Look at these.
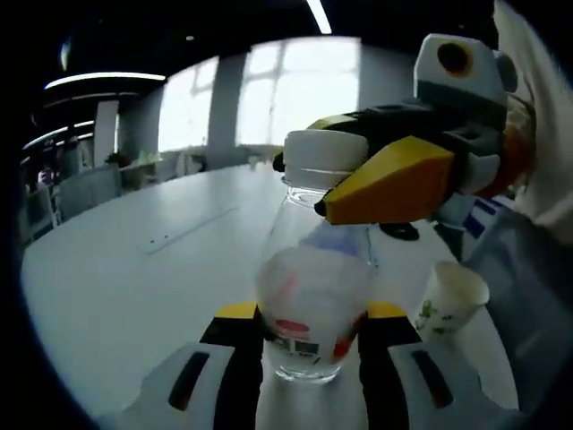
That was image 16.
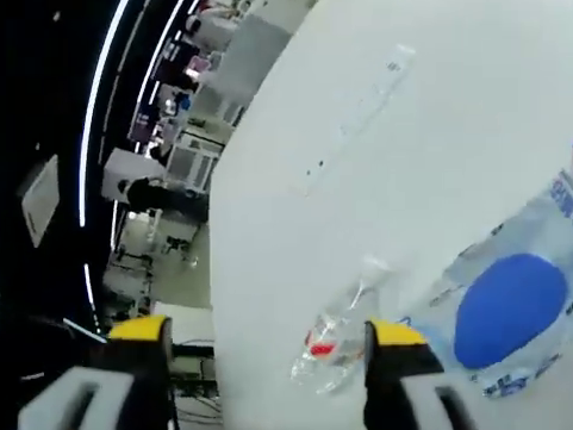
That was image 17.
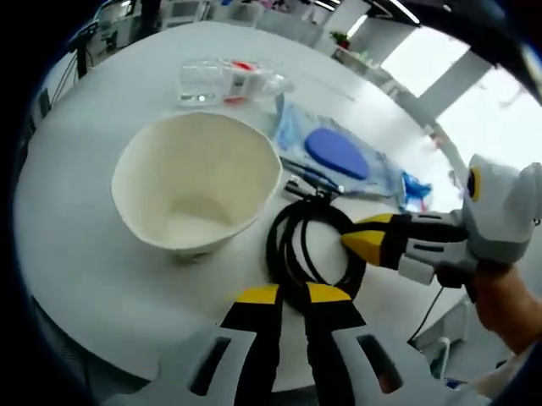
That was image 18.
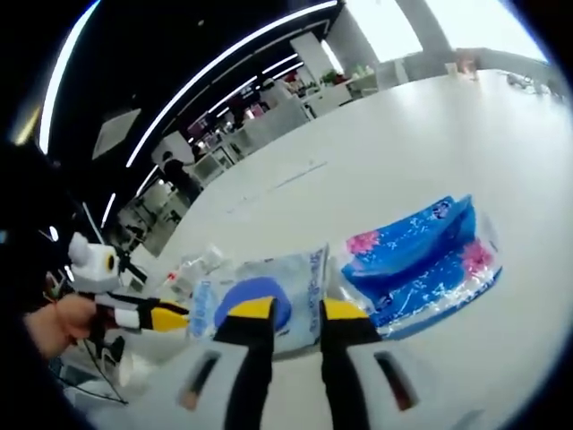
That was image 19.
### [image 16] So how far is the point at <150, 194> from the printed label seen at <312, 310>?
806 mm.

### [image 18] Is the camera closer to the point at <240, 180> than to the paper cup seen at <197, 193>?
Yes.

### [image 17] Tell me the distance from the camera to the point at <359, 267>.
286 mm.

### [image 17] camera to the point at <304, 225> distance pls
402 mm.

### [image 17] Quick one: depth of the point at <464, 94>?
202 mm.

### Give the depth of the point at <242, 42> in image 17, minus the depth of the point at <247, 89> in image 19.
-1707 mm.

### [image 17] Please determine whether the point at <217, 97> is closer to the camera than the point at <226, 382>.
No.

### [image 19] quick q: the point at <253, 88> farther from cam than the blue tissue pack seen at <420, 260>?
Yes.

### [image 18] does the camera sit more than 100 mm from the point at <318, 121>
Yes.

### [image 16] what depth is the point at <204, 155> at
2836 mm.

